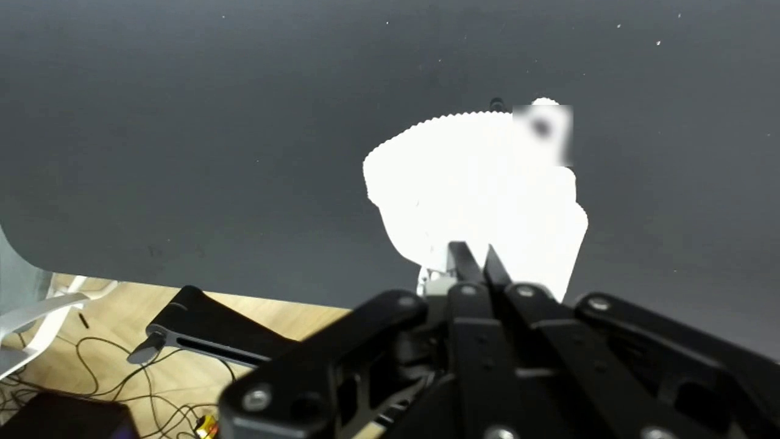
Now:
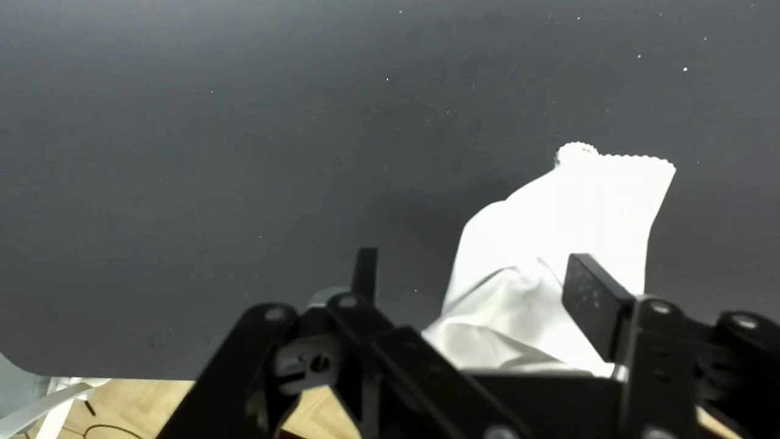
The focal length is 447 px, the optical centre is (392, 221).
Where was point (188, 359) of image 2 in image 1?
[180, 268]
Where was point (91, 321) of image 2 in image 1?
[97, 224]
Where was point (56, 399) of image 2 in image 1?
[55, 304]
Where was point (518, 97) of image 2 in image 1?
[505, 53]
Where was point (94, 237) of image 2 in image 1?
[104, 145]
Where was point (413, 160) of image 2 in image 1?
[404, 102]
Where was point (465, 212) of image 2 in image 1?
hidden
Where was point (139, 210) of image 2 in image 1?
[148, 124]
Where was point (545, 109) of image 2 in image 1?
[528, 67]
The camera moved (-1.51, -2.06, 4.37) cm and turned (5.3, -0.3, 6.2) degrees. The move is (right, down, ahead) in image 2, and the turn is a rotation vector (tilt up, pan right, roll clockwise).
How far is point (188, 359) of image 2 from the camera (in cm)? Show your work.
In image 1: (180, 268)
Lens distortion: small
Corrected for the turn = (180, 268) rotated by (-5.3, 0.3, -6.2) degrees = (188, 333)
Disparity in y = 333 - 359 = -26 px
Pixels from centre = 333 - 221 = 112 px
Depth = (focal length * move down - pixels from centre * move ahead) / disparity = (447 * (-2.06) - 112 * 4.37) / (-26) = (-920.82 - 489.44) / (-26) = -1410.26 / (-26) = 54.2 cm
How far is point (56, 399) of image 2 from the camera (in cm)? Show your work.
In image 1: (55, 304)
Lens distortion: small
Corrected for the turn = (55, 304) rotated by (-5.3, 0.3, -6.2) degrees = (63, 384)
Disparity in y = 384 - 399 = -15 px
Pixels from centre = 384 - 221 = 163 px
Depth = (focal length * move down - pixels from centre * move ahead) / disparity = (447 * (-2.06) - 163 * 4.37) / (-15) = (-920.82 - 712.31) / (-15) = -1633.13 / (-15) = 108.9 cm
